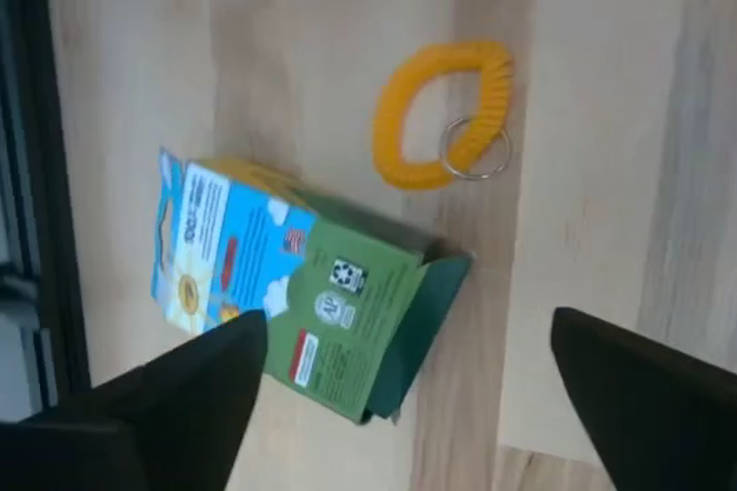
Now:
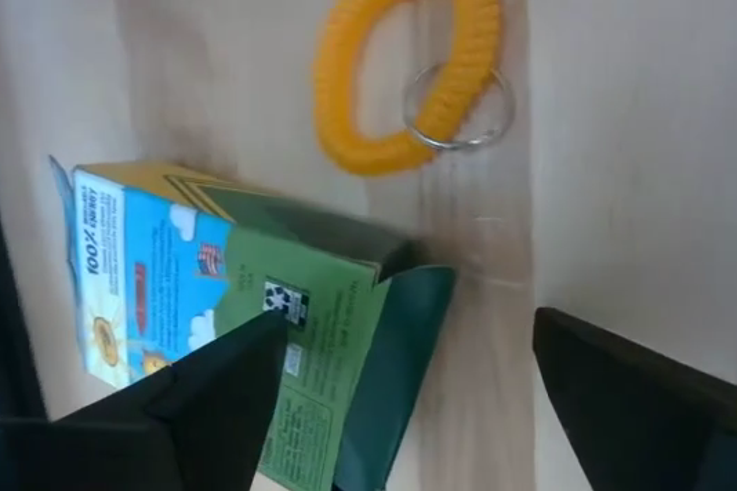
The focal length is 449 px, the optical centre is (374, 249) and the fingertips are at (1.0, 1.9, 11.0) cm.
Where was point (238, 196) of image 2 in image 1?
[316, 196]
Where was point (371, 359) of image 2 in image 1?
[406, 319]
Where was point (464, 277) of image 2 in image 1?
[470, 266]
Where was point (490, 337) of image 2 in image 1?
[479, 306]
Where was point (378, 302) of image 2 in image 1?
[418, 279]
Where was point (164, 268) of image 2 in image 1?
[254, 243]
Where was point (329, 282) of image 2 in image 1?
[385, 263]
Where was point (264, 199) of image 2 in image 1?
[333, 200]
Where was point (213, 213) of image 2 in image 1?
[302, 207]
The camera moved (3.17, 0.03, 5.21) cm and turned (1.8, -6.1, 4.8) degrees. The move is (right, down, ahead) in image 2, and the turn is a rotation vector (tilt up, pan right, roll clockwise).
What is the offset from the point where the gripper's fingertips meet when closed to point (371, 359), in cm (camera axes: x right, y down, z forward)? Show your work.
Match in image 1: (406, 319)
Lens distortion: small
Corrected for the turn = (406, 319) rotated by (-1.8, 6.1, -4.8) degrees = (461, 330)
Parallax in x = 461 − 371 = 90 px
Pixels from centre = 461 − 374 = 87 px
Depth = (focal length × move right − pixels from centre × move ahead) ÷ parallax = (449 × 3.17 − 87 × 5.21) ÷ 90 = (1423.33 − 453.27) ÷ 90 = 970.06 ÷ 90 = 10.8 cm
Right of the camera = (x − centre x) × depth ÷ focal length = (371 − 374) × 10.8 ÷ 449 = -0.1 cm
Down from the camera = (y − centre y) × depth ÷ focal length = (359 − 249) × 10.8 ÷ 449 = 2.6 cm
Offset = (right, down, depth) − fingertips = (-0.1, 2.6, 10.8) − (1.0, 1.9, 11.0) = (-1.1, 0.7, -0.2) cm
Between the fingers? yes
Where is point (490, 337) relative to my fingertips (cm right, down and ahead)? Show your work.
Match in image 1: (479, 306)
Lens distortion: small
Corrected for the turn = (479, 306) rotated by (-1.8, 6.1, -4.8) degrees = (537, 311)
Parallax in x = 537 − 490 = 47 px
Pixels from centre = 537 − 374 = 163 px
Depth = (focal length × move right − pixels from centre × move ahead) ÷ parallax = (449 × 3.17 − 163 × 5.21) ÷ 47 = (1423.33 − 849.23) ÷ 47 = 574.1 ÷ 47 = 12.2 cm
Right of the camera = (x − centre x) × depth ÷ focal length = (490 − 374) × 12.2 ÷ 449 = 3.2 cm
Down from the camera = (y − centre y) × depth ÷ focal length = (337 − 249) × 12.2 ÷ 449 = 2.4 cm
Offset = (right, down, depth) − fingertips = (3.2, 2.4, 12.2) − (1.0, 1.9, 11.0) = (2.2, 0.5, 1.2) cm
Between the fingers? maybe
